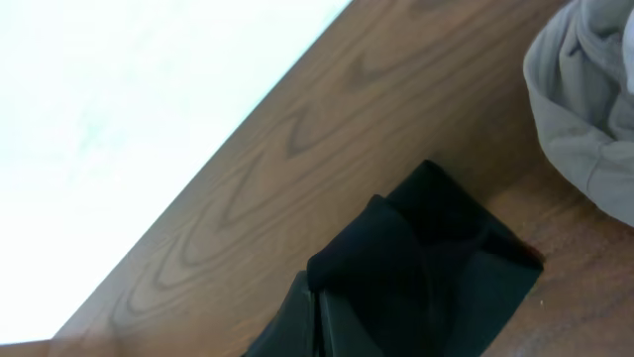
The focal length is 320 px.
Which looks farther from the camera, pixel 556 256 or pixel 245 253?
pixel 245 253

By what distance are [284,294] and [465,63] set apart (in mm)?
234

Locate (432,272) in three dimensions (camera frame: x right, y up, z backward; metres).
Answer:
(0.068, -0.054, -0.183)

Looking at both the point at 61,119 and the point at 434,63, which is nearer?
the point at 434,63

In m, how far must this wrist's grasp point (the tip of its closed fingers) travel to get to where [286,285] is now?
0.206

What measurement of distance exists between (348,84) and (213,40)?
0.454ft

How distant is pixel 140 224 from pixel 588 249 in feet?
1.913

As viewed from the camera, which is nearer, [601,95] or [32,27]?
[601,95]

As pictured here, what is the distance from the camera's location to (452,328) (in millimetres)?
176

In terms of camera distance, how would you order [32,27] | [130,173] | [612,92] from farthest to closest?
[130,173], [32,27], [612,92]

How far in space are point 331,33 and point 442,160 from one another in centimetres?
18.3

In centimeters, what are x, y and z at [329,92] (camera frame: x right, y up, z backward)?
(1.5, 7.9, -30.3)

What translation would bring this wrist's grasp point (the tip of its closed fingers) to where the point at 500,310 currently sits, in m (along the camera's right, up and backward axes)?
(0.099, -0.036, -0.074)

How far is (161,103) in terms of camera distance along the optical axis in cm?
35.3

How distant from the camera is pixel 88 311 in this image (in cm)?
70.8

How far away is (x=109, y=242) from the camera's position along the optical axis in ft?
1.863

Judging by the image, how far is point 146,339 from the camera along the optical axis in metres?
0.474

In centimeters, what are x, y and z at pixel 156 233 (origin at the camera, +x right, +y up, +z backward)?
(-26.0, -9.3, -52.7)

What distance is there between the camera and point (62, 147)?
14.38 inches

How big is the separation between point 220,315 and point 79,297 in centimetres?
59.2

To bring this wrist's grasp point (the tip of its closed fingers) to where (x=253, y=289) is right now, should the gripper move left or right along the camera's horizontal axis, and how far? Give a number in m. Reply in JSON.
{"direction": "left", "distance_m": 0.061}

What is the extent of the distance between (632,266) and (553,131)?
68 mm

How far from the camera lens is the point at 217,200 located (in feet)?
1.339

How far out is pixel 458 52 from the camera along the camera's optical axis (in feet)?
0.720

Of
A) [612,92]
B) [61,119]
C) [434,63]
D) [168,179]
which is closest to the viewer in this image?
[612,92]

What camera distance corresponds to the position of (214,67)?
334 millimetres

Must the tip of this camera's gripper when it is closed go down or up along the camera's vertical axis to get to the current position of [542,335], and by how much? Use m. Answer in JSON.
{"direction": "down", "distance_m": 0.043}
